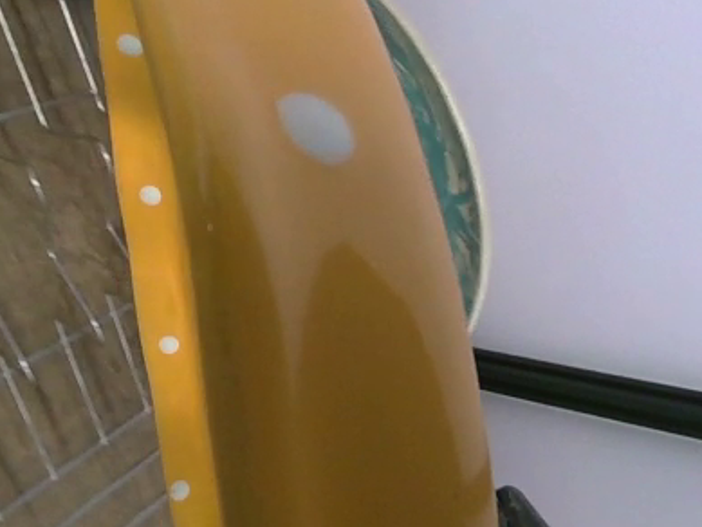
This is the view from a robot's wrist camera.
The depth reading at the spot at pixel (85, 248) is thirty-nine centimetres.
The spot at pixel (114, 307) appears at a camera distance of forty centimetres.
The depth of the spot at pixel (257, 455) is six centimetres.
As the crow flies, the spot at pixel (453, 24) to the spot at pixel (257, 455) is fifty-four centimetres.
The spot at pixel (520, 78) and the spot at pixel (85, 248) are thirty-four centimetres apart.
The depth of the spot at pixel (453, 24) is fifty-five centimetres.
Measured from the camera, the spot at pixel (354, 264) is six centimetres away.
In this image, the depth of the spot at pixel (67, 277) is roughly thirty-eight centimetres.
